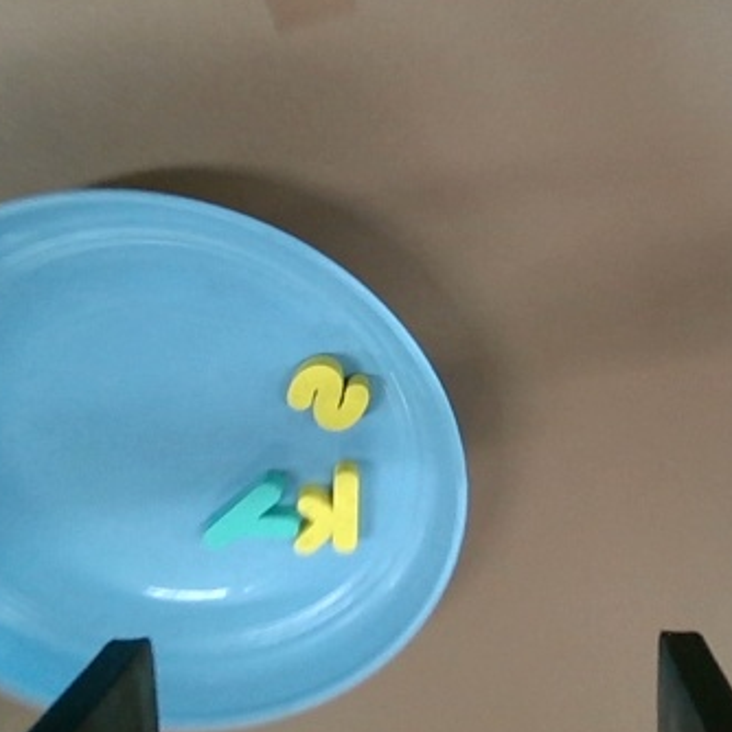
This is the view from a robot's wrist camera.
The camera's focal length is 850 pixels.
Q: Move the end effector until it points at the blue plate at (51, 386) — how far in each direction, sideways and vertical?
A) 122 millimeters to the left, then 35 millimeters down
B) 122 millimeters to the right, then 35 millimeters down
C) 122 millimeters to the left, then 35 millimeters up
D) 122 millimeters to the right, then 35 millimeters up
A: C) 122 millimeters to the left, then 35 millimeters up
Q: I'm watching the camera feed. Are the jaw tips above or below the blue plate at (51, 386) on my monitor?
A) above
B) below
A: B) below
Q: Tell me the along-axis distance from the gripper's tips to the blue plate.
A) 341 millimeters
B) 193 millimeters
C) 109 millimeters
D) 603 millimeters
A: C) 109 millimeters
